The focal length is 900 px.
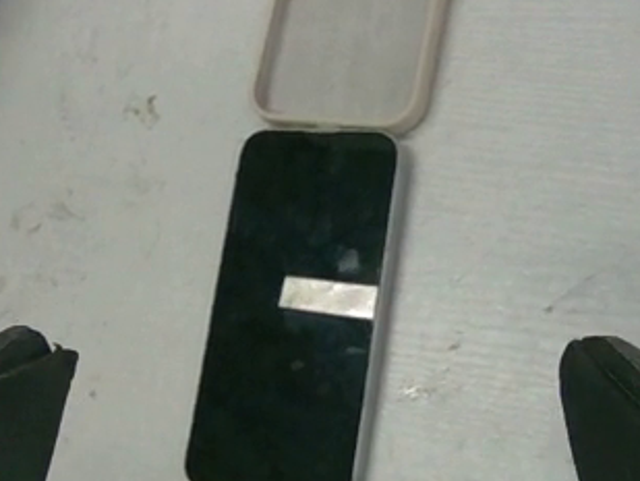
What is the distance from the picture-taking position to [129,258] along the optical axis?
391 mm

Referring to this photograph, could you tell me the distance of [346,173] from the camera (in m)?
0.352

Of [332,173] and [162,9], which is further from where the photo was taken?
[162,9]

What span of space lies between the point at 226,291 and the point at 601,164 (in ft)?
0.498

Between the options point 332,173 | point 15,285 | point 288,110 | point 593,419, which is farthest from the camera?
point 15,285

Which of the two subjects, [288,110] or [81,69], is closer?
[288,110]

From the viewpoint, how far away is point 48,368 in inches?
5.63

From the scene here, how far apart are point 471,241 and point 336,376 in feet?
0.232

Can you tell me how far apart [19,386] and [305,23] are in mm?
285

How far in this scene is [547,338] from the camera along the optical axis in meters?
0.316

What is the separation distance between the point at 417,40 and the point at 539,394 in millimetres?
149

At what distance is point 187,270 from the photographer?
378mm

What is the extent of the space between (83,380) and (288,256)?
0.352 ft

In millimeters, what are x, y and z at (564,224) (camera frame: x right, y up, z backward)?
(88, 6, -325)

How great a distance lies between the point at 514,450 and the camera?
310 millimetres

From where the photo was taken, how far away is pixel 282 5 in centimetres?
39.5

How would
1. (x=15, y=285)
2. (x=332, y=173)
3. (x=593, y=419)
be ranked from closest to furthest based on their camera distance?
(x=593, y=419)
(x=332, y=173)
(x=15, y=285)

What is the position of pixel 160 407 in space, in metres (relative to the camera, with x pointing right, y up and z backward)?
(-0.064, -0.067, -0.365)

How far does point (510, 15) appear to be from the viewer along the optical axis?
0.355 m

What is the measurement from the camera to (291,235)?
35.5 centimetres

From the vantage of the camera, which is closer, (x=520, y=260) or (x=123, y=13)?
(x=520, y=260)

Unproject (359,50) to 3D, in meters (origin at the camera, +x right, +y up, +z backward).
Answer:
(0.016, 0.079, -0.374)

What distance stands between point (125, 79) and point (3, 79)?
0.240ft
